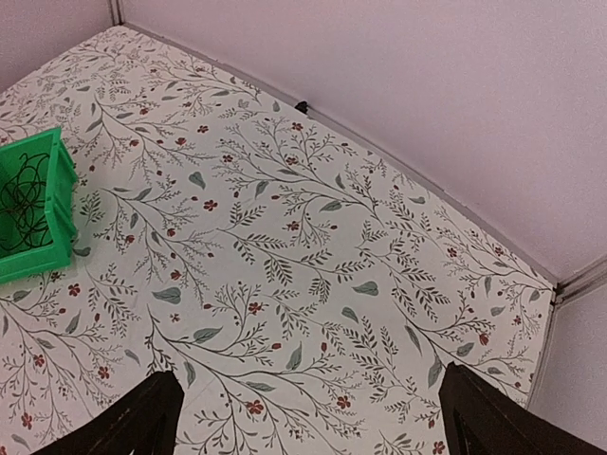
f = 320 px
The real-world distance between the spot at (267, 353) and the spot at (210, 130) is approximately 0.330 meters.
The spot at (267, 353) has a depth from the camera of 0.314 meters.
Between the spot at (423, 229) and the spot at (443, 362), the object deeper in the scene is the spot at (423, 229).
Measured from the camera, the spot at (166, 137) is 0.442 meters away.
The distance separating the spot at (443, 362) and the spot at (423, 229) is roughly 0.182 meters.
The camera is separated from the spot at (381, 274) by 0.382 meters.
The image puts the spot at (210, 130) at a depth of 0.462 meters.
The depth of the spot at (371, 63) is 0.418 meters.
